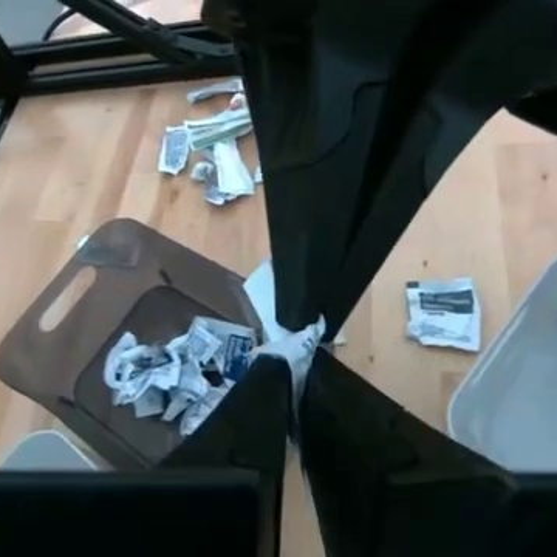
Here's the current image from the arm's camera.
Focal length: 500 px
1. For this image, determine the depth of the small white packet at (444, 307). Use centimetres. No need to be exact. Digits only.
35
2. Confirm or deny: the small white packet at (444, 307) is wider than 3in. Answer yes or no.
No
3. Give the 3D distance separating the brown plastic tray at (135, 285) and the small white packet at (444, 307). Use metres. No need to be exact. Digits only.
0.24
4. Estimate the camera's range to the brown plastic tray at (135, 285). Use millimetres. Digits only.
421
